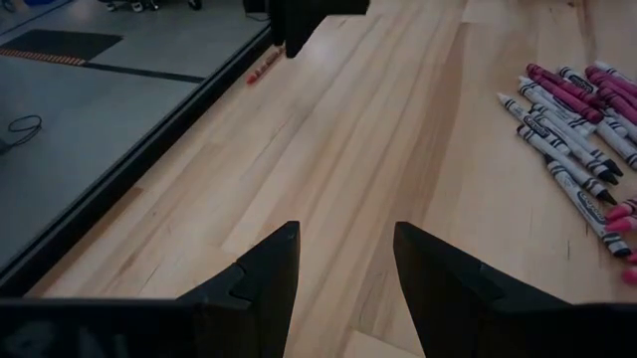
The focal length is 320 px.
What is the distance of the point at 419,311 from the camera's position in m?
0.087

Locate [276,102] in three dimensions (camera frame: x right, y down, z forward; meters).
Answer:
(-0.052, -0.091, 0.371)

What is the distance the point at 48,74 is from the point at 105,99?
0.921 meters

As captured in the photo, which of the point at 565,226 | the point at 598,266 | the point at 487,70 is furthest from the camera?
the point at 487,70

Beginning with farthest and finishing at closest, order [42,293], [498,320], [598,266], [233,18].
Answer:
[233,18] > [42,293] > [598,266] > [498,320]

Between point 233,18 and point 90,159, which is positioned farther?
point 233,18

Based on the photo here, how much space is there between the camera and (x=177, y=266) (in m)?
0.246

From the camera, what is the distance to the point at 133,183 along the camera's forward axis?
0.315m

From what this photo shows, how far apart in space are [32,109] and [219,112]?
104.93 inches

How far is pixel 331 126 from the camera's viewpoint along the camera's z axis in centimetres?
32.7

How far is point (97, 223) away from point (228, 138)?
0.470ft

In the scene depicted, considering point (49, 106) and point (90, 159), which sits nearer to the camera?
point (90, 159)

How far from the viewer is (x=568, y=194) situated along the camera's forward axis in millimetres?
233

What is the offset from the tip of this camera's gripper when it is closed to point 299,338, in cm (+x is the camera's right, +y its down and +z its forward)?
(-2.4, 7.8, 8.9)

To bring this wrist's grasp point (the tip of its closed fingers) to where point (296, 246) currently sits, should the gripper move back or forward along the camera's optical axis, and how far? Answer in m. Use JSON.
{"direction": "back", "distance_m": 0.018}

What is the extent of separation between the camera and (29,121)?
211.5 cm

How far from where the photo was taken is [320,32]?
474 mm

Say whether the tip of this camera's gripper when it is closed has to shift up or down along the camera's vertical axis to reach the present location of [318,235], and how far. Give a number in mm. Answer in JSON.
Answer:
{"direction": "down", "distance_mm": 21}

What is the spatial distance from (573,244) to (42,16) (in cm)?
509.4

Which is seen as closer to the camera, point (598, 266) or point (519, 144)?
point (598, 266)

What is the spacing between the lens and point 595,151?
0.248 m

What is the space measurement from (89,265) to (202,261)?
99 millimetres

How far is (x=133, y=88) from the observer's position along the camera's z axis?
218.7 cm

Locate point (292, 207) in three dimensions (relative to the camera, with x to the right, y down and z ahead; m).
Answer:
(-0.024, 0.021, 0.266)

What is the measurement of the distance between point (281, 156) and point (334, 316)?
0.159 m

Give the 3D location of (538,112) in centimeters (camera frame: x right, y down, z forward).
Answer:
(19.5, -6.2, 28.6)

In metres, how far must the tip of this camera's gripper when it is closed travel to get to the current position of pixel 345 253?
0.127
